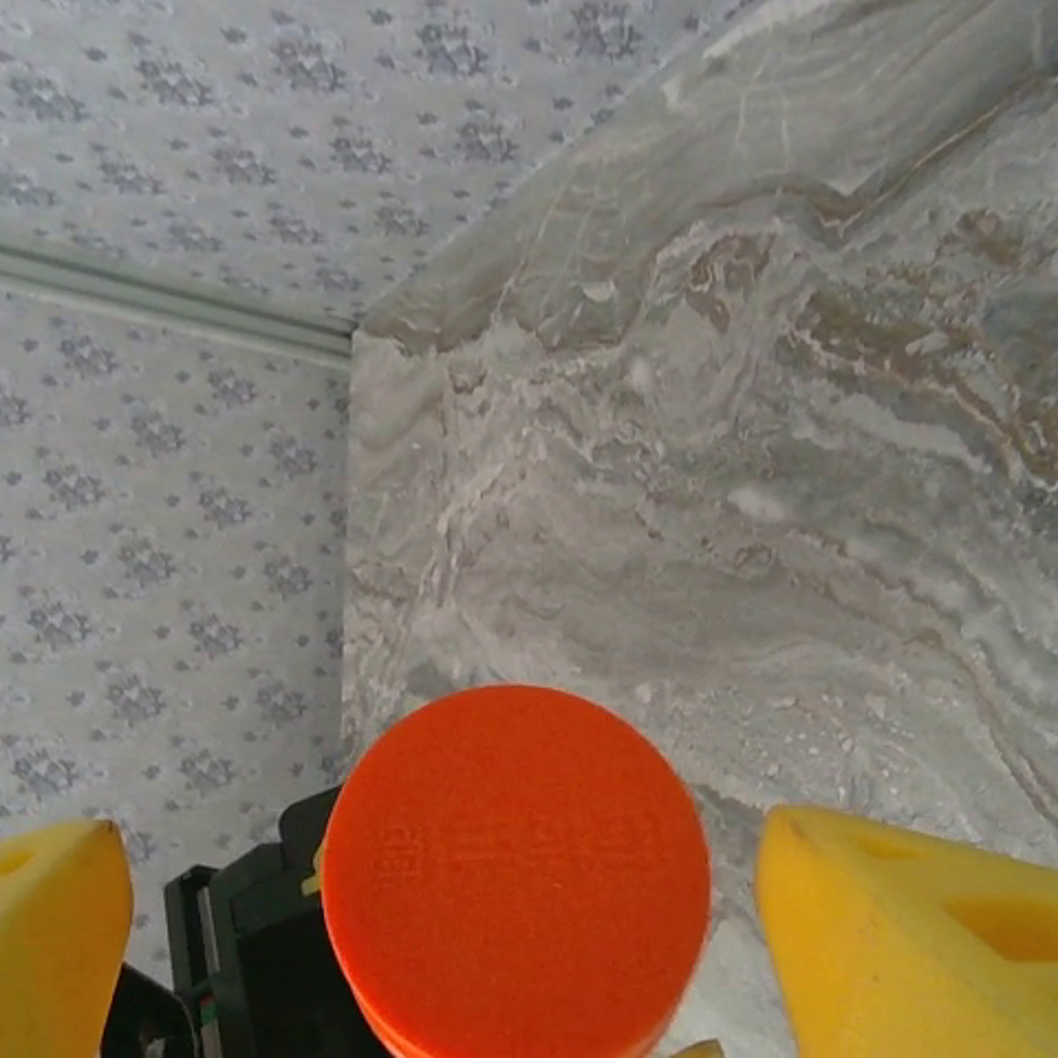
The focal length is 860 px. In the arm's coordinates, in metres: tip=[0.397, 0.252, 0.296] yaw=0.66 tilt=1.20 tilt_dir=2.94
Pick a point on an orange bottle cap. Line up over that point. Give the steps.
Orange bottle cap: pixel (514, 858)
Going straight down, the gripper lands at: (620, 850)
Error right in the image ≈ -0.008 m
Error up in the image ≈ 0.000 m
Image right, in the arm's axes = (cos(yaw), sin(yaw)) = (cos(0.66), sin(0.66)) = (0.790, 0.613)
Image up, in the arm's axes = (-sin(yaw), cos(yaw)) = (-0.613, 0.790)
Move = error right · image right + error up · image up = -0.008 · (0.790, 0.613) + 0.000 · (-0.613, 0.790) = (-0.006, -0.005) m
Target = tip + move = (0.397, 0.252) + (-0.006, -0.005) = (0.391, 0.247) m
Distance to move = √((-0.006)² + (-0.005)²) = 0.008 m
Lined up to begin with (within 0.02 m)? 0.008 < 0.02, so yes
